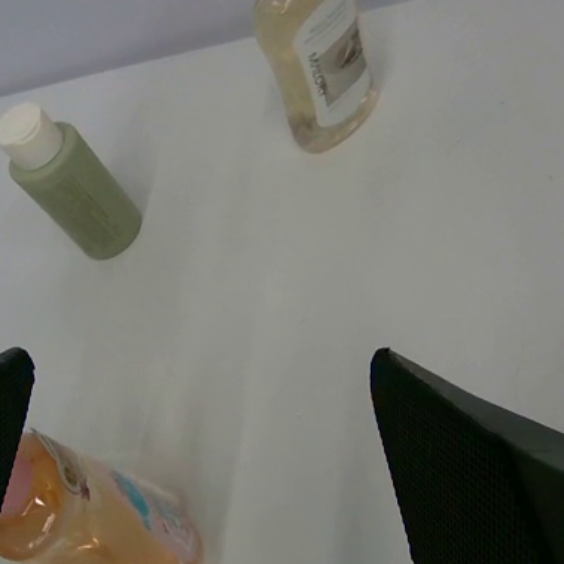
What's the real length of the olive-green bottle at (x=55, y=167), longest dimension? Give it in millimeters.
around 161mm

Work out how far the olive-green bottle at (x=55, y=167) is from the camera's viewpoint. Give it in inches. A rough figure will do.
Roughly 19in from the viewpoint.

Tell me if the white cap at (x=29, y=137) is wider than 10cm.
no

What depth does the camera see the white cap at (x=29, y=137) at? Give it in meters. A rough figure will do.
Looks like 0.46m.

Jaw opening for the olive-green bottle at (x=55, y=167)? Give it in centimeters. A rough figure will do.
Just about 6cm.

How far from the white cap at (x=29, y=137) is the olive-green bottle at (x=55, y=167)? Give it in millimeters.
Estimated: 32mm.

